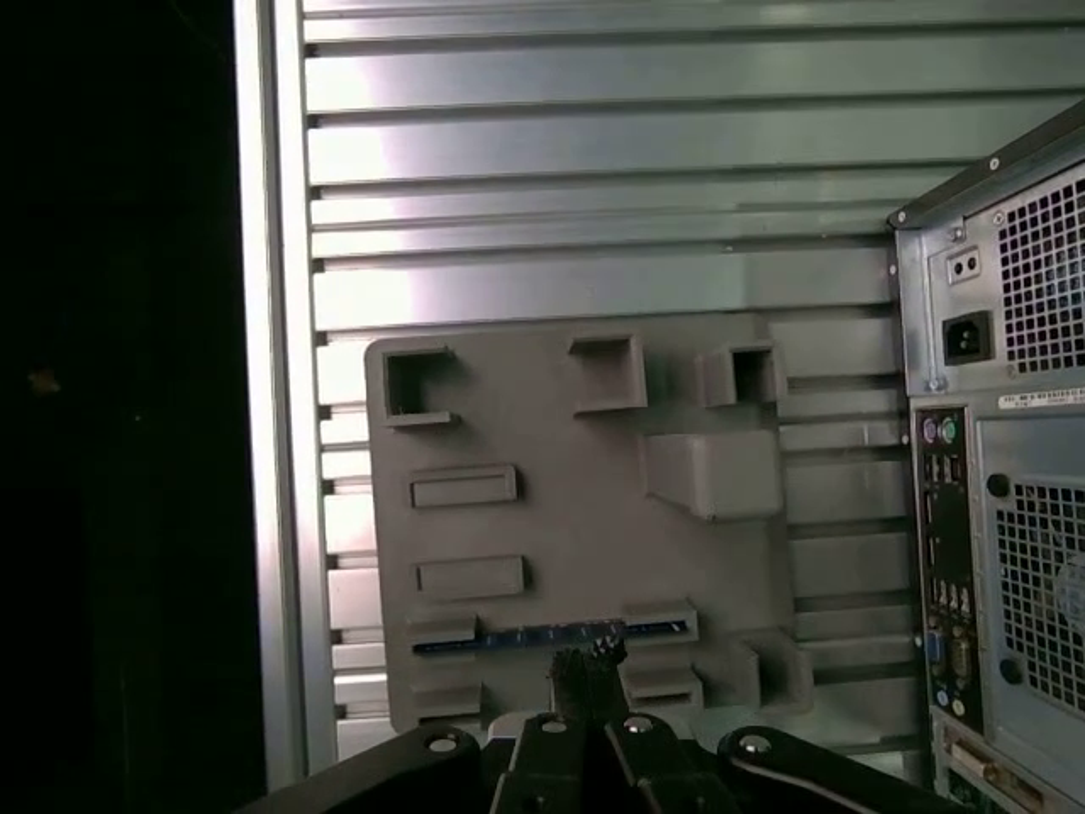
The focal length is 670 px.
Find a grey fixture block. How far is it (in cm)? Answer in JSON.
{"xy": [721, 475], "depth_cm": 21.8}
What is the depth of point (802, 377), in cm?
37.0
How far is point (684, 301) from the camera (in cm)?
36.7
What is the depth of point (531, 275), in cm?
36.5
